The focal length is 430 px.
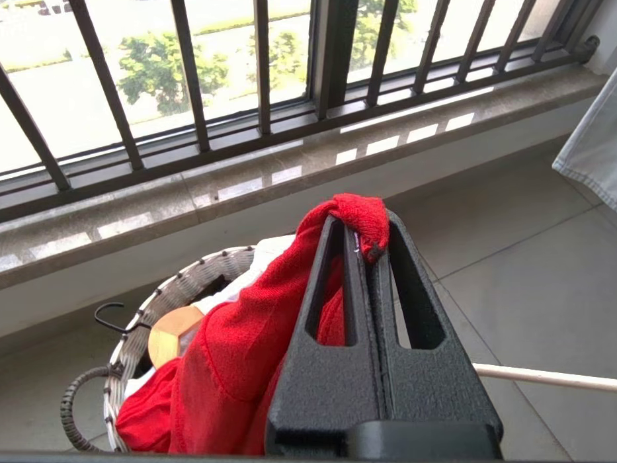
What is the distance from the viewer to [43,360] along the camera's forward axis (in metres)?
0.938

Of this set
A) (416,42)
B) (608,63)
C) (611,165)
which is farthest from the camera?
(608,63)

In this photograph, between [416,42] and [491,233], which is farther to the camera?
[491,233]

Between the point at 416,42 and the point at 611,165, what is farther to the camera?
the point at 416,42

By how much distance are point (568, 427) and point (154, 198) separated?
3.281ft

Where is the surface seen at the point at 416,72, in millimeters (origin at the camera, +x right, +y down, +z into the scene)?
(251, -367, 985)

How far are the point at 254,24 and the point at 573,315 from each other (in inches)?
39.69

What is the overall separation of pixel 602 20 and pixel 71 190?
1362mm

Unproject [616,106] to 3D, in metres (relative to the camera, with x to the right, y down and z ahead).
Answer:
(0.516, -0.209, 0.699)

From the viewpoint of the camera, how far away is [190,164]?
2.846ft

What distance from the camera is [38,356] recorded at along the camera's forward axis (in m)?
0.941

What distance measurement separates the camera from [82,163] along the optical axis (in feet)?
2.717

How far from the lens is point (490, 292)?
42.94 inches

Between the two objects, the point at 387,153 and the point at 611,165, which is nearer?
the point at 611,165

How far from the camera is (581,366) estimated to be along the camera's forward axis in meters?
0.990

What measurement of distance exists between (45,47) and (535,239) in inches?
47.55

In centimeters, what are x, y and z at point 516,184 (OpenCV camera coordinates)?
(64.8, -14.6, 131.5)

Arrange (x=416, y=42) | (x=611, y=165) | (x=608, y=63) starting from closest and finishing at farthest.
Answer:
(x=611, y=165)
(x=416, y=42)
(x=608, y=63)

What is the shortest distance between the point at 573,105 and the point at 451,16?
55.2 centimetres

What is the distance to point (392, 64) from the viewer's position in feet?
3.225

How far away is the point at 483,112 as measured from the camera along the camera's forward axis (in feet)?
3.566

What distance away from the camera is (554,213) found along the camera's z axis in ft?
4.132

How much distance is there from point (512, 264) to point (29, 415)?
117.9cm
